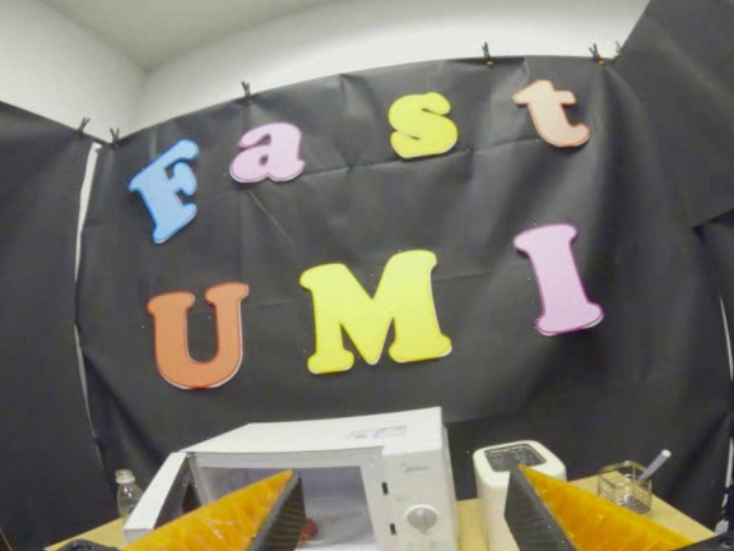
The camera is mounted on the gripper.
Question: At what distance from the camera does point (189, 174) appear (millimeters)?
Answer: Approx. 1127 mm.

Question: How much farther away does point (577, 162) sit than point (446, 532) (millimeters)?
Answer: Approx. 538 mm.

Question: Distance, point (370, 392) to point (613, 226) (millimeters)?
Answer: Approx. 784 mm.

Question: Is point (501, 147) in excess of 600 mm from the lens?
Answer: Yes.

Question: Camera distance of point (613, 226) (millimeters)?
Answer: Approx. 907 mm.

